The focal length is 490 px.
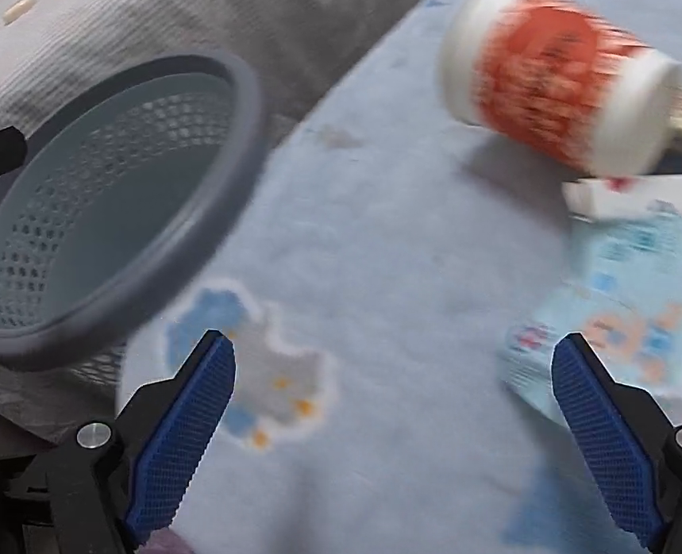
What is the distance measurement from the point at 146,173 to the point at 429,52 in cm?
28.7

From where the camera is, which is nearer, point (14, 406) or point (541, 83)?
point (541, 83)

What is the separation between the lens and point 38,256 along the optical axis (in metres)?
0.368

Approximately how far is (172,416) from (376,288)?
12.1 cm

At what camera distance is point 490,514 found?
5.47 inches

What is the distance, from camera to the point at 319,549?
0.486ft

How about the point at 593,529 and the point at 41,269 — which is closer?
the point at 593,529

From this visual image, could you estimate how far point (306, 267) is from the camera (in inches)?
8.36

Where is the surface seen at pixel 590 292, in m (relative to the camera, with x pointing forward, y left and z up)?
(0.143, -0.080, -0.007)

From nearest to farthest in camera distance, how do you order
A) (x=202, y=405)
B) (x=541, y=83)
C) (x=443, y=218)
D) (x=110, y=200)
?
1. (x=202, y=405)
2. (x=541, y=83)
3. (x=443, y=218)
4. (x=110, y=200)

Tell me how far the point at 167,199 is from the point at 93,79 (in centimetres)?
14.2

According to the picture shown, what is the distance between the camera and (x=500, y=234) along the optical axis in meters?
0.193

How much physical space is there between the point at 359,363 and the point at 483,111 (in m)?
0.108

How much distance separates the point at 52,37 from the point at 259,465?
0.441m

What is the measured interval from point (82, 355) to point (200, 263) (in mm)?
77

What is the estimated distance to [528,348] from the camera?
140 mm

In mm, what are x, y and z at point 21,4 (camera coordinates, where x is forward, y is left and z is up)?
(494, 463, 352)

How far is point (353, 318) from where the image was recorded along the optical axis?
0.632ft

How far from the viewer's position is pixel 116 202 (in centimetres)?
42.8

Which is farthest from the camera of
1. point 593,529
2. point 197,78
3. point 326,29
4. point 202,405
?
point 326,29

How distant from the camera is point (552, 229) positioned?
186 millimetres

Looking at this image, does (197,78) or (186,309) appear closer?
(186,309)

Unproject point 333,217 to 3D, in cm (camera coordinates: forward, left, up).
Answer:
(22.3, 0.4, 2.7)
